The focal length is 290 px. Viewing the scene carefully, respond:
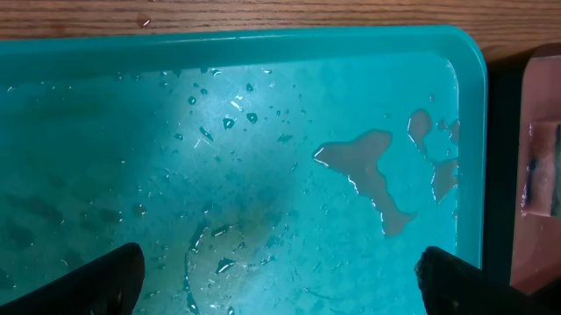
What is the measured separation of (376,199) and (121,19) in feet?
0.660

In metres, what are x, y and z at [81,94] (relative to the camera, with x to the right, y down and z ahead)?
(-0.101, -0.033, 0.142)

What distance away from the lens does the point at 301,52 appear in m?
0.178

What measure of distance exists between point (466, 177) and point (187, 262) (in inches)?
9.20

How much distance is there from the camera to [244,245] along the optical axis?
7.37 inches

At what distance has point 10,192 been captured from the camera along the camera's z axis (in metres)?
0.138

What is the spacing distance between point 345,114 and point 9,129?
0.612 ft

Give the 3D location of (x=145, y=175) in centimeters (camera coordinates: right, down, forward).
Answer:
(-7.7, 1.0, 15.9)

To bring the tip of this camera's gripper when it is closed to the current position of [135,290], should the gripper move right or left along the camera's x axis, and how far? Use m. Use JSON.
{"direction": "left", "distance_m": 0.046}

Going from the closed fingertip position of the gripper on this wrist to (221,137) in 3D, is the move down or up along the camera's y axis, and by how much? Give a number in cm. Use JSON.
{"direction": "up", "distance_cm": 4.6}

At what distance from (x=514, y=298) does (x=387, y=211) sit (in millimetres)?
168

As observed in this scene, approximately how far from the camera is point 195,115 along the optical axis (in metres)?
0.164

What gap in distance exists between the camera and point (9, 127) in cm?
13.4

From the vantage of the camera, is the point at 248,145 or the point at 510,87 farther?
the point at 510,87

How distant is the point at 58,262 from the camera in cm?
15.0

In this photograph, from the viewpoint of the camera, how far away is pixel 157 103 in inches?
6.12

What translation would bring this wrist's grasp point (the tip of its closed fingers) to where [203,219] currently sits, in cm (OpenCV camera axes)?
(-4.7, 0.4, 7.9)

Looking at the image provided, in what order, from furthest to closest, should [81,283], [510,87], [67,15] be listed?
1. [510,87]
2. [67,15]
3. [81,283]

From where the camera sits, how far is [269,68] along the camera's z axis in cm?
17.5

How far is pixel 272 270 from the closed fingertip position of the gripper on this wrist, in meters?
0.111

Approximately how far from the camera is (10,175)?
137 millimetres

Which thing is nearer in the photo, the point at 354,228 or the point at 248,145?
the point at 248,145

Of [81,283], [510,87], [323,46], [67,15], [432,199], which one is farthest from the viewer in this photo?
[432,199]

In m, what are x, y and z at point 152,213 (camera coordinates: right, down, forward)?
(-0.075, 0.032, 0.163)

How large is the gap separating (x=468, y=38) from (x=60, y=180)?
28.1 centimetres

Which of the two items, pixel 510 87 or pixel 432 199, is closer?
pixel 510 87

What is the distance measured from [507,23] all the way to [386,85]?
0.142 metres
